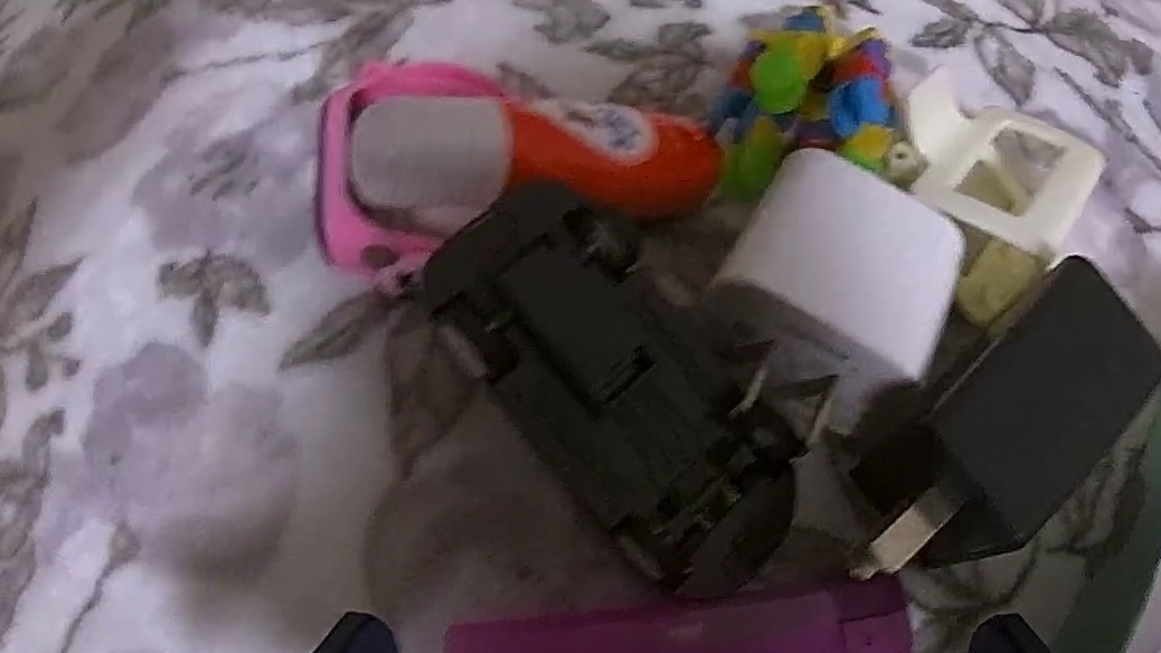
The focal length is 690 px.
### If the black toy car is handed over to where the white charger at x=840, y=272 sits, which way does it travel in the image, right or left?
right

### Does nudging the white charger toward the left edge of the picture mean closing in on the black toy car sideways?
yes

